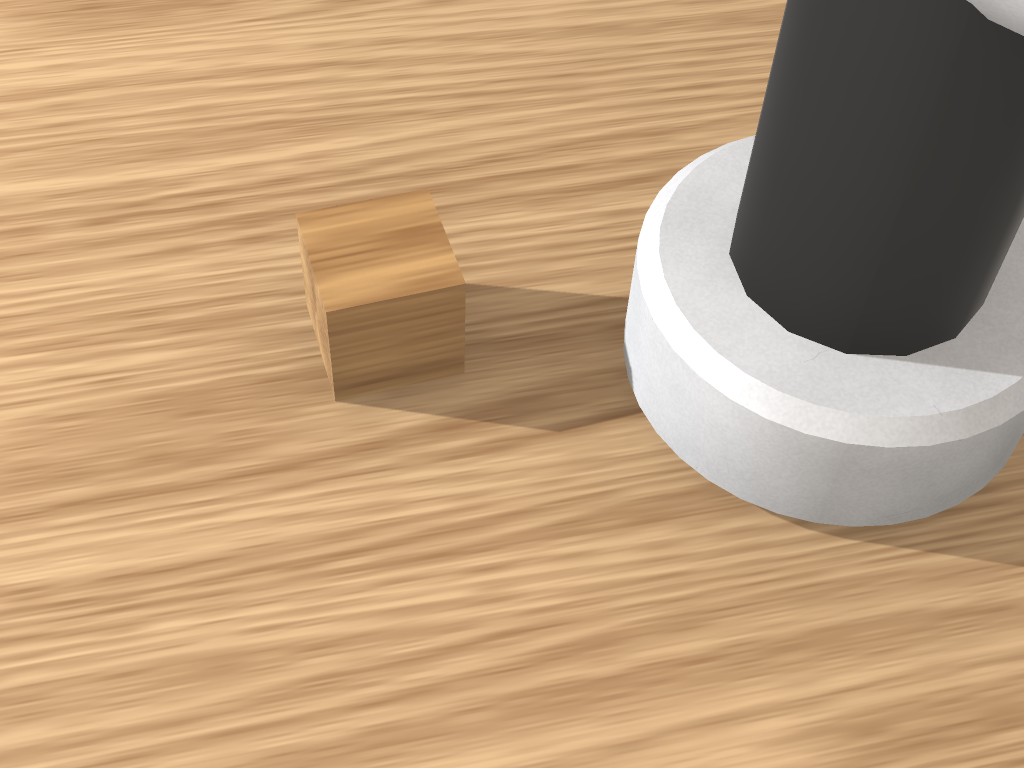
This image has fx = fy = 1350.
Quick one: depth of the surface at (1018, 262)? 10.8 in
Could you estimate how far the surface at (634, 314) is from the camera? 11.0 in
Please report the distance between the lens and the block at (383, 293). 10.7 in
Depth reading at the surface at (134, 338)? 11.7 in
Quick check: how far is the surface at (134, 338) from the block at (383, 293)? 2.5 in
Okay, how far behind the surface at (836, 61) does the surface at (378, 181) sit? 4.6 in
how far is it the surface at (456, 244) to the surface at (836, 61) 4.9 in
Has the surface at (456, 244) got more than 19 in of space between it and the camera? Yes or no? no
